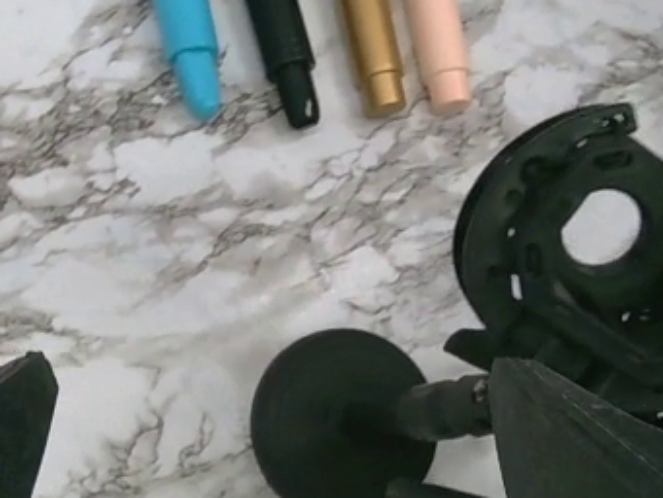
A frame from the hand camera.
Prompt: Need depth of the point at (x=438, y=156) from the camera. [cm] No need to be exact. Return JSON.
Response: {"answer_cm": 50}

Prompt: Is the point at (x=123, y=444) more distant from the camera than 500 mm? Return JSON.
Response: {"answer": false}

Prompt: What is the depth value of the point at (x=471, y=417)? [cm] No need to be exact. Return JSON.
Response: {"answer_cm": 31}

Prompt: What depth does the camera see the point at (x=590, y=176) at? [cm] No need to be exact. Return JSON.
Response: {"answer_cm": 25}

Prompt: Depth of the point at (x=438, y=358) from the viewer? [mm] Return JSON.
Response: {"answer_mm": 466}

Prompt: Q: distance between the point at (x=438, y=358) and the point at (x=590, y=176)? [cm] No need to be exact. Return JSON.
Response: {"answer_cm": 23}

